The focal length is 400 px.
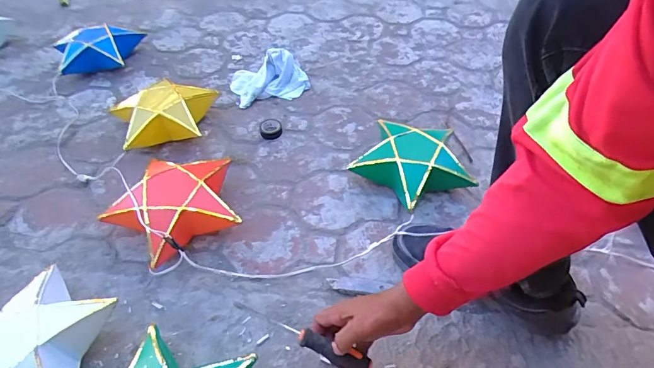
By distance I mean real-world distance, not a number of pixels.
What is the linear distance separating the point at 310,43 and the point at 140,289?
85.9 centimetres

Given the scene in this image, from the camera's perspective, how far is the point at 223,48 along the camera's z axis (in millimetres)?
1196

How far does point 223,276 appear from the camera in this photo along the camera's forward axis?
2.309 ft

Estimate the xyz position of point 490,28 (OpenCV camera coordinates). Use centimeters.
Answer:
(53.0, -50.6, 129.6)

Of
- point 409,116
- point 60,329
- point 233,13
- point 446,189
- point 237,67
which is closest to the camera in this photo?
point 60,329

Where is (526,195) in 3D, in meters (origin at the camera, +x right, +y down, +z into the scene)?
(0.186, 0.010, 0.372)

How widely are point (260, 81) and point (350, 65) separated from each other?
27.7 centimetres

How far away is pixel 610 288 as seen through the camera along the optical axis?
68.9cm

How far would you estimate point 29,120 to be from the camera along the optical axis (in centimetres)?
99.0

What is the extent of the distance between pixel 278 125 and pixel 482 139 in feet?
1.60

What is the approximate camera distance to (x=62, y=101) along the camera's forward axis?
103.4 cm

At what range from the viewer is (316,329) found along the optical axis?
534 millimetres

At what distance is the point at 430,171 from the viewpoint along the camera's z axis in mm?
771

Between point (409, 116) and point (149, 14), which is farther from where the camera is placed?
point (149, 14)

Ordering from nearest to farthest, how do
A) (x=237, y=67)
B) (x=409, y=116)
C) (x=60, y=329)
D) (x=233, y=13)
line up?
1. (x=60, y=329)
2. (x=409, y=116)
3. (x=237, y=67)
4. (x=233, y=13)

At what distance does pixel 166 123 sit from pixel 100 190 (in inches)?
7.76

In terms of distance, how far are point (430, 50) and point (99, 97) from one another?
3.075 feet

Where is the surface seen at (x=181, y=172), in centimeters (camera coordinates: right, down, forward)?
(-27.4, -2.1, 75.4)

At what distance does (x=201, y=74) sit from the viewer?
1126mm

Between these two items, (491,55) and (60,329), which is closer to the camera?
(60,329)

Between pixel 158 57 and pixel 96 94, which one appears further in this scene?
pixel 158 57

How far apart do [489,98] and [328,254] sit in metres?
0.63

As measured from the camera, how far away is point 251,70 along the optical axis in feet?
3.64
